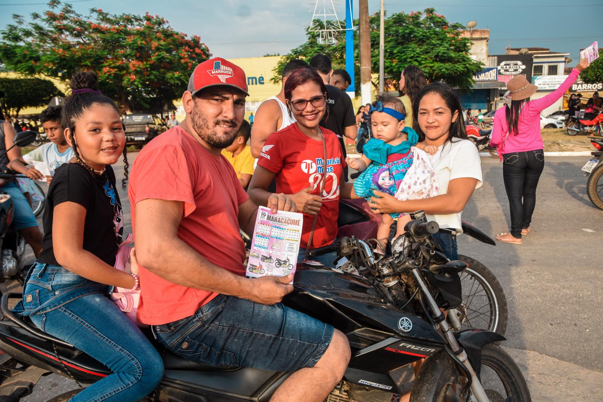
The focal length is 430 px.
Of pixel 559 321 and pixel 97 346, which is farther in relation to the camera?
pixel 559 321

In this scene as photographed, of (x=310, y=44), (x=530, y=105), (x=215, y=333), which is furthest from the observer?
(x=310, y=44)

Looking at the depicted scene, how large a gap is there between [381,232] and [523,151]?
3.63 m

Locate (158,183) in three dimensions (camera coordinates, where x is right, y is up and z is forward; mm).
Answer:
(-539, 66, 1605)

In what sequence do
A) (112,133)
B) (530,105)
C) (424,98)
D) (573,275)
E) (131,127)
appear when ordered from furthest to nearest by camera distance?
(131,127) → (530,105) → (573,275) → (424,98) → (112,133)

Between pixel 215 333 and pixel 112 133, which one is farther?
pixel 112 133

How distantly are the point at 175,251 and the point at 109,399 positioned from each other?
2.37 feet

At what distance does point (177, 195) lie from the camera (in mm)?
1608

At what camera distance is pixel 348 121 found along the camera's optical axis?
16.9 ft

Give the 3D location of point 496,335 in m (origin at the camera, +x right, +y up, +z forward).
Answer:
(1.03, -0.71, 2.26)

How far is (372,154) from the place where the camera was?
289 cm

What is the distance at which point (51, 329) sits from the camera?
74.0 inches

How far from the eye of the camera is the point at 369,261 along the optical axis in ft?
7.00

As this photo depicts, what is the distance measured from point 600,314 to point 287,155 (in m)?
3.07

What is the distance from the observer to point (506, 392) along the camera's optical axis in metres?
2.35

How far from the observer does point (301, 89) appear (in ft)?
9.18

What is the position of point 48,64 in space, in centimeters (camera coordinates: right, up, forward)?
(-1402, 754, 2366)

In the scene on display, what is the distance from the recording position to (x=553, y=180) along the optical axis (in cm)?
870

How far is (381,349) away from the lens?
1.87 meters

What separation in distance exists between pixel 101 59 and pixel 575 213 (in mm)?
25631

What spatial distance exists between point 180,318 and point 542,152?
18.3 feet

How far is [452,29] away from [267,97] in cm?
1453
